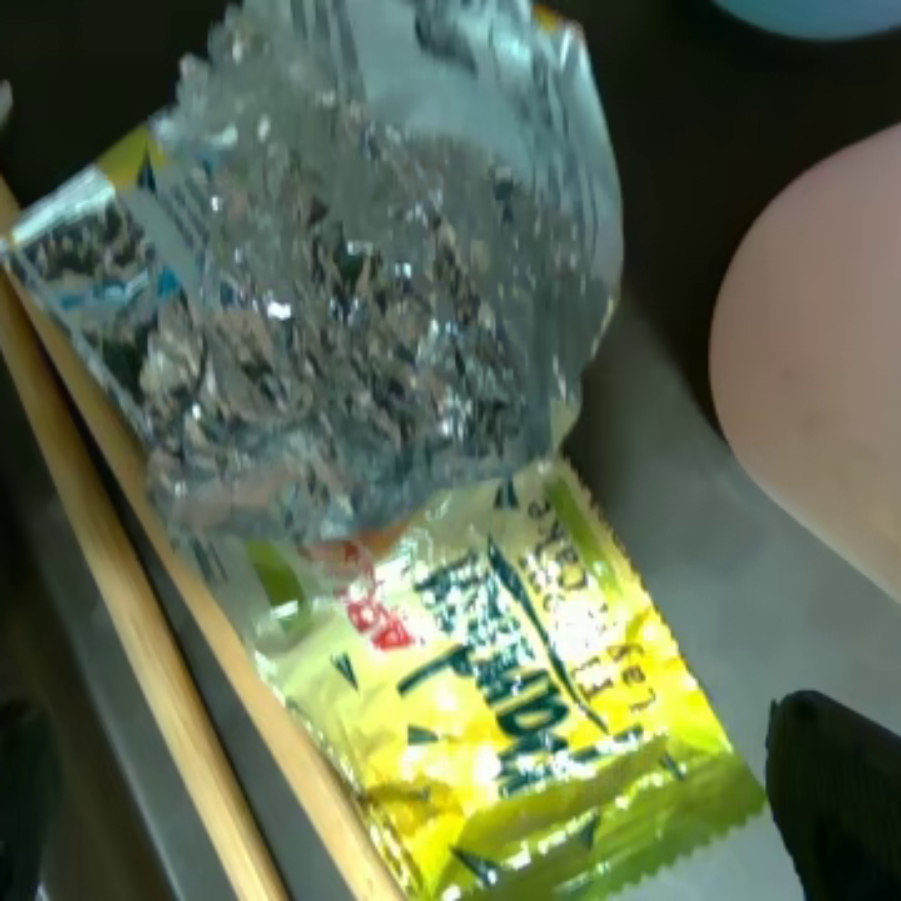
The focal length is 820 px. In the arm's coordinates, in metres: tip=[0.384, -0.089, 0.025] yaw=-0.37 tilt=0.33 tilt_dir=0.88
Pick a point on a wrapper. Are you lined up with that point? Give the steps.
Wrapper: at (466, 649)
Spot straight below the gripper: (391, 664)
Error right in the image: about 0.011 m
Error up in the image: about 0.002 m
Image right, in the arm's axes = (cos(yaw), sin(yaw)) = (cos(-0.37), sin(-0.37)) = (0.932, -0.362)
Image up, in the arm's axes = (-sin(yaw), cos(yaw)) = (0.362, 0.932)
Move = error right * image right + error up * image up = 0.011 * (0.932, -0.362) + 0.002 * (0.362, 0.932) = (0.011, -0.002) m
Goal = tip + move = (0.384, -0.089) + (0.011, -0.002) = (0.395, -0.091) m
Distance to move = sqrt(0.011^2 + (-0.002)^2) = 0.011 m
Lined up (within 0.02 m)? 0.011 < 0.02, so yes
